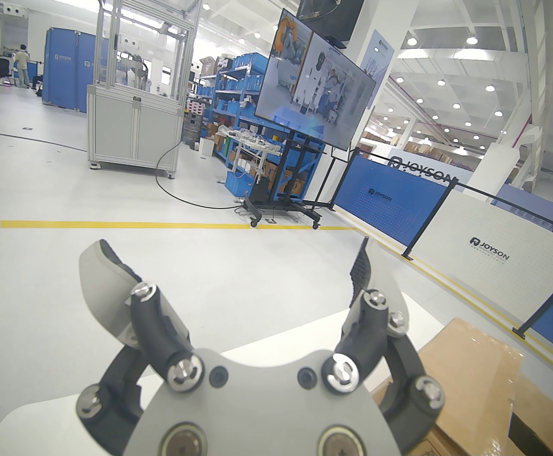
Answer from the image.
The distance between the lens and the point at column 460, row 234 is 2.31 m.
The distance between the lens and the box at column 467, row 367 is 0.28 m.
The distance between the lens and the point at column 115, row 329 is 0.08 m.
